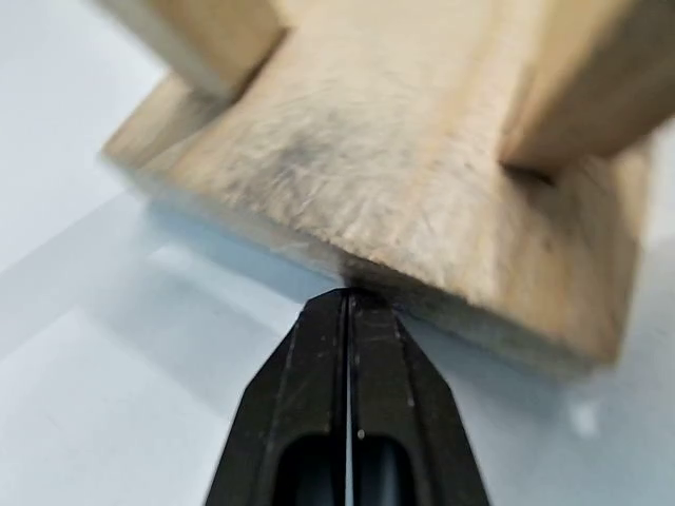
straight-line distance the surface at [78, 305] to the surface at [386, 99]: 12.2 cm
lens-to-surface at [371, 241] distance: 7.6 cm
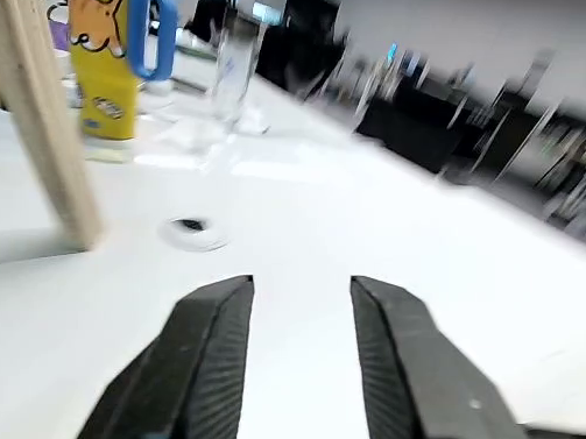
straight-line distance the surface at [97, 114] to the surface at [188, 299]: 47.9 cm
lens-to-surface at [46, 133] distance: 21.1 cm
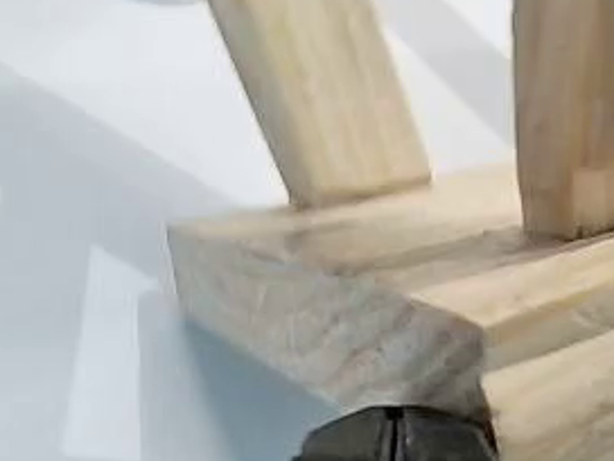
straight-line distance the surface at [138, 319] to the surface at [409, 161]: 8.3 cm
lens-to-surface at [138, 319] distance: 18.8 cm
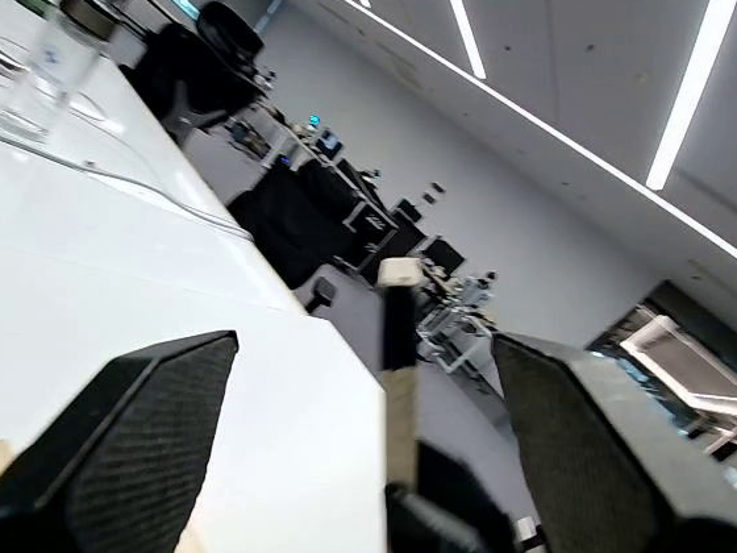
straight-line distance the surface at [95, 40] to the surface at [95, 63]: 3.4 cm
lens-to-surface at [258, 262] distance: 77.3 cm
